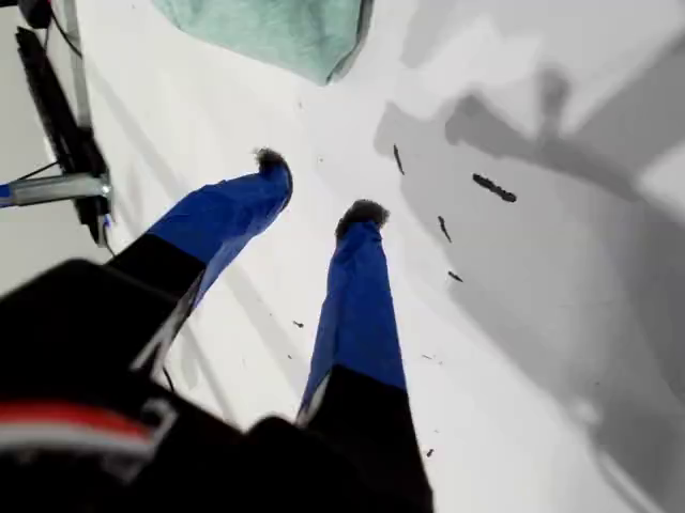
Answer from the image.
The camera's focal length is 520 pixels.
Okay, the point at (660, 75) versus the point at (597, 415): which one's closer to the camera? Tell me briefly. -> That's the point at (660, 75).
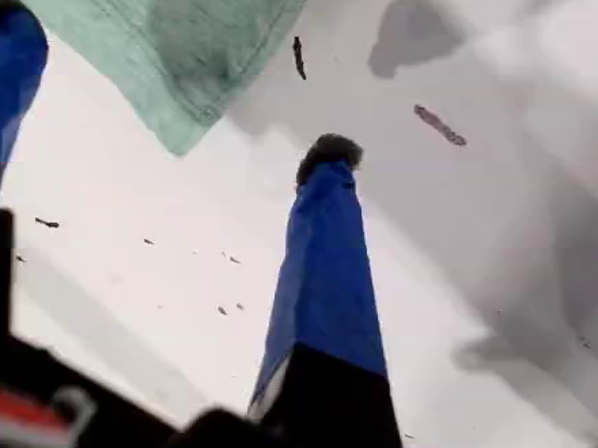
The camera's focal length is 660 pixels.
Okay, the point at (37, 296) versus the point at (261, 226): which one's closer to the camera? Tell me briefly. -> That's the point at (261, 226).
